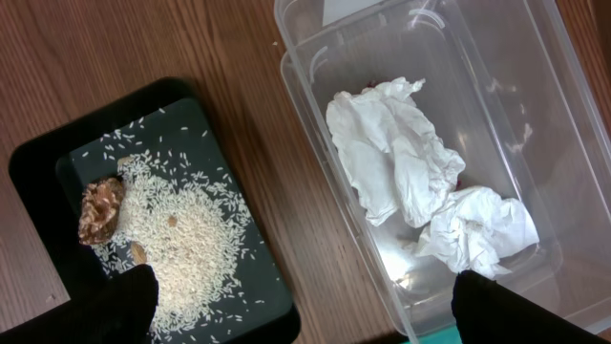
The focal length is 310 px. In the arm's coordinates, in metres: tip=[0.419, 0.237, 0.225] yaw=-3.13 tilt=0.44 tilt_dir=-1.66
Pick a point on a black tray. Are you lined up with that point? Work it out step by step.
Black tray: at (52, 171)
Spot straight below the gripper: (295, 200)
Gap right in the picture ≈ -0.246 m
Gap up in the picture ≈ 0.029 m
Picture right, in the arm's axes = (cos(yaw), sin(yaw)) = (cos(-3.13), sin(-3.13)) = (-1.000, -0.012)
Picture up, in the arm's axes = (-sin(yaw), cos(yaw)) = (0.012, -1.000)
Move = gap right × picture right + gap up × picture up = -0.246 × (-1.000, -0.012) + 0.029 × (0.012, -1.000) = (0.246, -0.026) m
New position = tip + move = (0.419, 0.237) + (0.246, -0.026) = (0.665, 0.211) m
Distance to move = √(0.246² + (-0.026)²) = 0.247 m
Lined up (within 0.02 m)? 0.247 ≥ 0.02, so no
